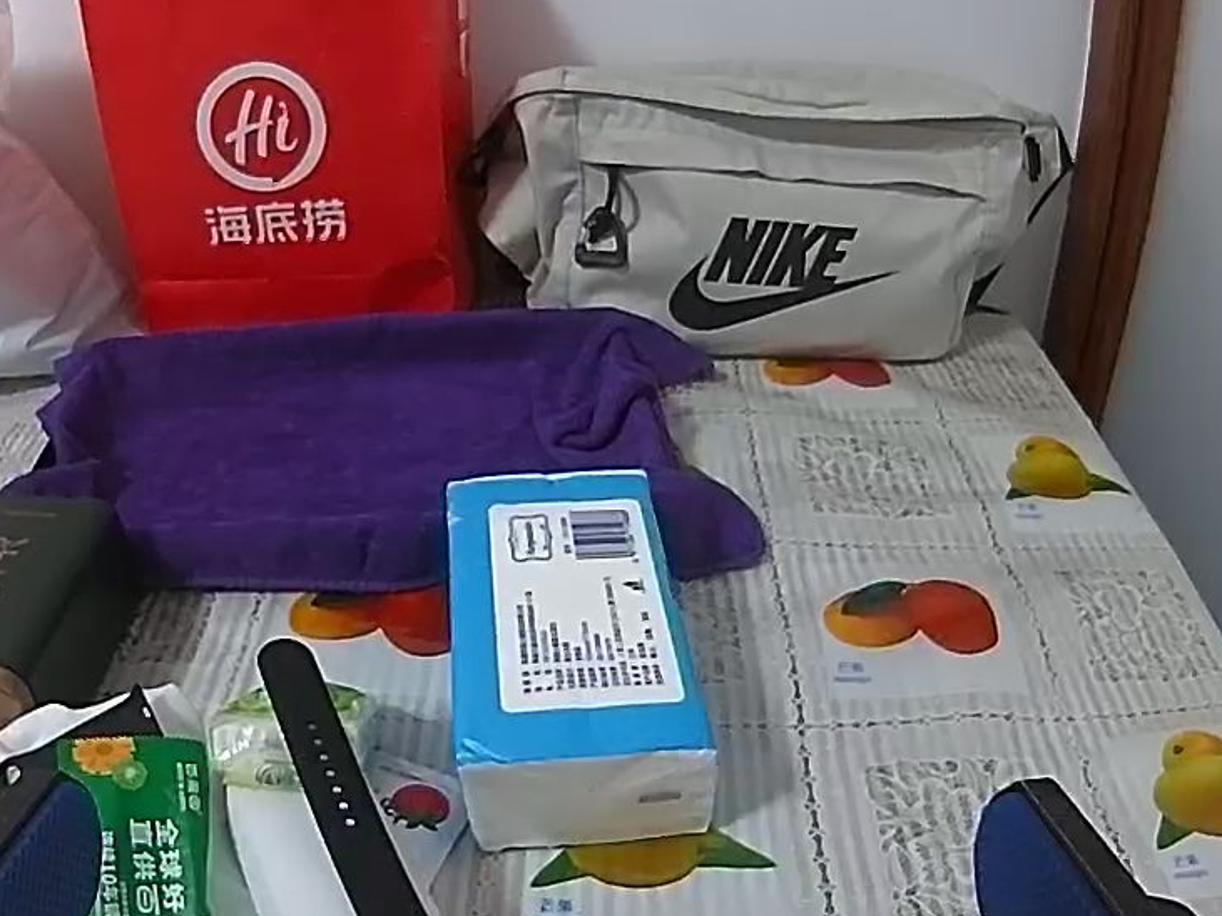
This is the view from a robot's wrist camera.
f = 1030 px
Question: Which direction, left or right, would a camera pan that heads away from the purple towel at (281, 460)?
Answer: right

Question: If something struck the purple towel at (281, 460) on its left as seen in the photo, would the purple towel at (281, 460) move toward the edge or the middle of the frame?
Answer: the middle

